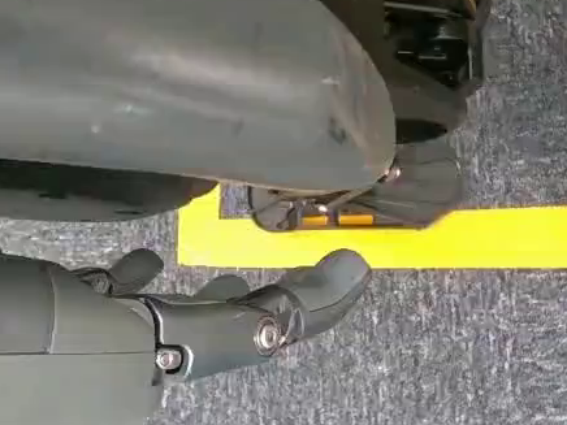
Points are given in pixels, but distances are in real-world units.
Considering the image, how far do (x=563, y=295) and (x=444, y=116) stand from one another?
0.442 m

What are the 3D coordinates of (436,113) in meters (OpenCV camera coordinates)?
(0.067, -0.044, 0.259)

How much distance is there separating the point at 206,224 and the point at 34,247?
0.313 metres

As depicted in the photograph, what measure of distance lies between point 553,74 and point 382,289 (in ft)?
0.994

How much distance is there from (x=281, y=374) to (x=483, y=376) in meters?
0.234

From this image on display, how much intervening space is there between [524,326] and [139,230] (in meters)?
0.508

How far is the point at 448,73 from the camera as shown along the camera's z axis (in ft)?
0.865

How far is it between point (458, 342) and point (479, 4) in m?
0.470

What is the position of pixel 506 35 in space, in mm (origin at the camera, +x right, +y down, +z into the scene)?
(253, -203, 678)

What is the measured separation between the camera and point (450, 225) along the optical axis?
26.46 inches

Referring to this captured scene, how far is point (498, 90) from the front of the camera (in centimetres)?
67.3

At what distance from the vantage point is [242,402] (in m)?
0.729

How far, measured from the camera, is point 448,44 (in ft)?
0.827

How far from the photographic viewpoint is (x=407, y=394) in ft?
2.173

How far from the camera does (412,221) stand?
0.673 meters

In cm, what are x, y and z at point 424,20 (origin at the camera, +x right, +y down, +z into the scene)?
(5.8, -8.1, 24.5)

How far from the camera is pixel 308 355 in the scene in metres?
0.707

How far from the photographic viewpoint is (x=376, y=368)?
0.678 m
